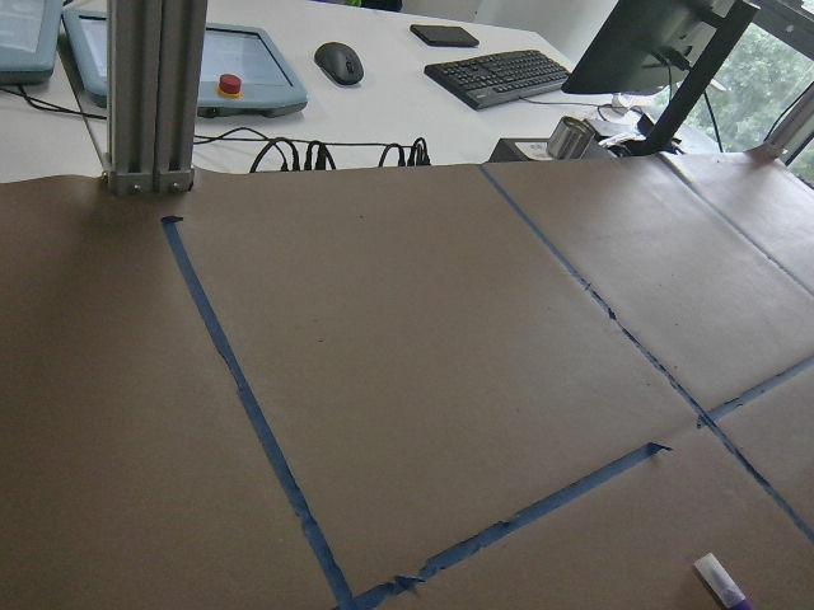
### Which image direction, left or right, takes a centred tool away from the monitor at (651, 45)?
left

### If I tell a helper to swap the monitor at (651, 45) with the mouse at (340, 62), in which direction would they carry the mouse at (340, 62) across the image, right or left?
right

